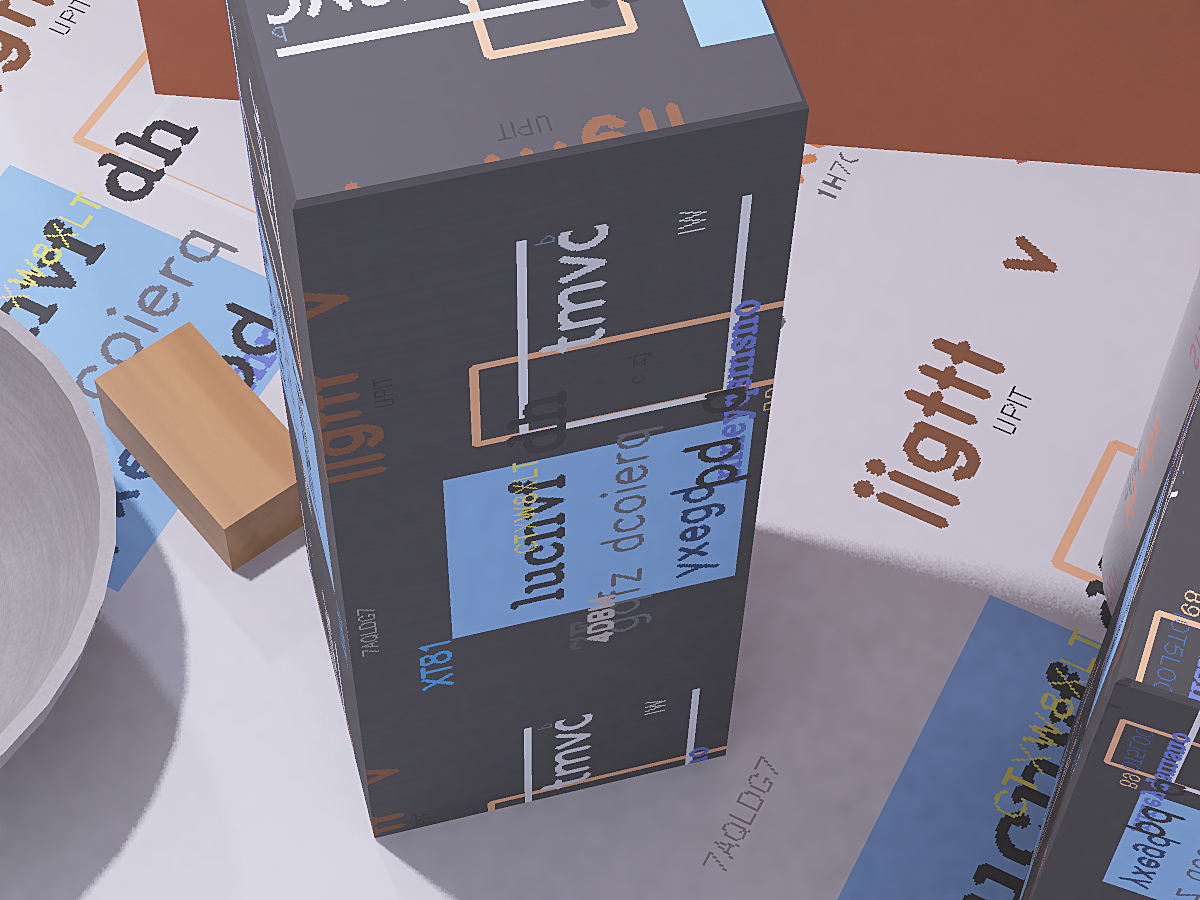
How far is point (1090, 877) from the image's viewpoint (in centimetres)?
40.6

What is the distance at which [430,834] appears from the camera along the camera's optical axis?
49.3cm

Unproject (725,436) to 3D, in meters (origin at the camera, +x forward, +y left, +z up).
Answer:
(0.405, -0.020, 0.002)

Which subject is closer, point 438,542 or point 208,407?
point 438,542

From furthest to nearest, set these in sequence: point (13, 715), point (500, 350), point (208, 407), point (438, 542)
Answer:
1. point (208, 407)
2. point (13, 715)
3. point (438, 542)
4. point (500, 350)

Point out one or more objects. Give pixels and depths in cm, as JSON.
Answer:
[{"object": "block", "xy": [205, 443], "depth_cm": 52.1}]

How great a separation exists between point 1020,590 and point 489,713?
124 mm

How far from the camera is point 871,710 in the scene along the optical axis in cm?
50.9

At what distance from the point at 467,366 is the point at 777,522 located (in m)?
0.173

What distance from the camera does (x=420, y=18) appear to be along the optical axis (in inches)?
13.75

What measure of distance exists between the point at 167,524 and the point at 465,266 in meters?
0.196

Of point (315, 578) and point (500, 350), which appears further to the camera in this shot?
point (315, 578)

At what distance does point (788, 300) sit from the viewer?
56.4 cm

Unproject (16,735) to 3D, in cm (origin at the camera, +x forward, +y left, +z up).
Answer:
(45.6, 10.3, -5.0)

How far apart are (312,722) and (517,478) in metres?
0.125

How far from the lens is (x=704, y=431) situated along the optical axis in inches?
15.84

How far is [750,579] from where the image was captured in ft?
1.722

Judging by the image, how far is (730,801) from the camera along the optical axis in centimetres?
49.7
